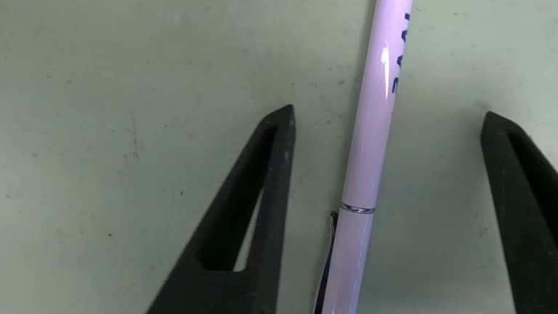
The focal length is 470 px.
Question: Depth of the white pen from the viewer? Round it.
Answer: Roughly 12 cm.

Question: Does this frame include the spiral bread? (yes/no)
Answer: No.

Question: What is the depth value of the spot at pixel (x=318, y=282)? Round it.
Answer: Roughly 13 cm.

Question: How far away does the spot at pixel (x=77, y=187) sit from the point where this was shot? Round it.
Answer: Roughly 13 cm.

